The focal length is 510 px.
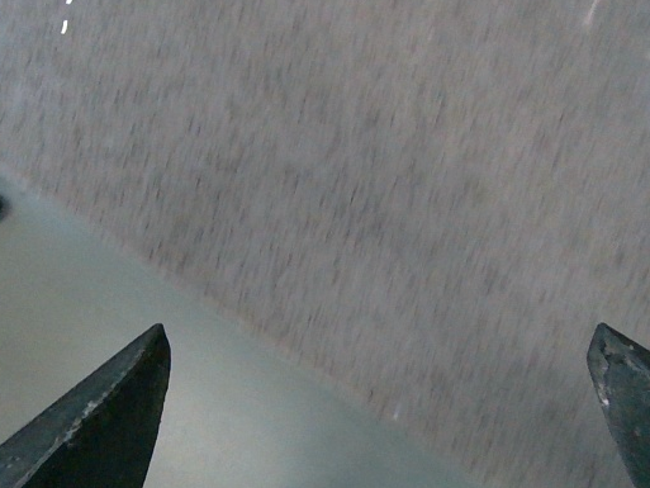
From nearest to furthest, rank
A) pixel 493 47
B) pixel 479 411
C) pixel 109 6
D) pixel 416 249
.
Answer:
pixel 479 411
pixel 416 249
pixel 493 47
pixel 109 6

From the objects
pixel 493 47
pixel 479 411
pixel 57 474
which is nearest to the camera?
pixel 57 474

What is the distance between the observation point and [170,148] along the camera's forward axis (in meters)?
0.27

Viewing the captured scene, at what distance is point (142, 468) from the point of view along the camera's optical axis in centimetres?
8.9

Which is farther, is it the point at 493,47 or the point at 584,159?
the point at 493,47

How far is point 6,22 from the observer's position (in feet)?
0.98

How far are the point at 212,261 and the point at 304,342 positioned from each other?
60mm

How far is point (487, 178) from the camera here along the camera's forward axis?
0.25 m

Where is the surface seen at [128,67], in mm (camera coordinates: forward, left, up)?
(283, 111, 100)

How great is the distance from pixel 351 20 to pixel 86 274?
0.649ft

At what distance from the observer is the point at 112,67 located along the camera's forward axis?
28.4 cm

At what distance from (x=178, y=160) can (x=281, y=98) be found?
64mm

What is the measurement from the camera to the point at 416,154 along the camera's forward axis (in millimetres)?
254

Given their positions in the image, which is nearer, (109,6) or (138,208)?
(138,208)

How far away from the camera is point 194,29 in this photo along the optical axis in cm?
28.8

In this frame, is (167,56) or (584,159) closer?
(584,159)

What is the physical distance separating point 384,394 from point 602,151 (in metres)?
0.16

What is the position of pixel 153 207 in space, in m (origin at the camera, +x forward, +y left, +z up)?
(0.257, 0.087, 0.019)

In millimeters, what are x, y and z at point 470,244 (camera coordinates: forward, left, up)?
(239, -69, 0)

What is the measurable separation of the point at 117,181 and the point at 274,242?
91 mm

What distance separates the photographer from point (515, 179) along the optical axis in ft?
0.81

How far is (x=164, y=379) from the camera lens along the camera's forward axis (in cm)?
9.7

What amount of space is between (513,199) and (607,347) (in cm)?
16.0
